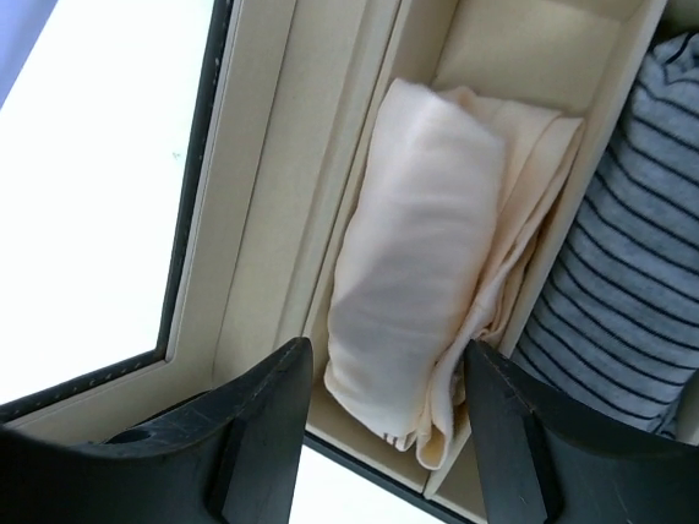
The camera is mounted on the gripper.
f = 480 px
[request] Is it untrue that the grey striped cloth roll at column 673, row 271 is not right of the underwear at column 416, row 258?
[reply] Yes
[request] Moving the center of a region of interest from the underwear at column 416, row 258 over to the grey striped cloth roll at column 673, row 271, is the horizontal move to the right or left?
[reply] Right
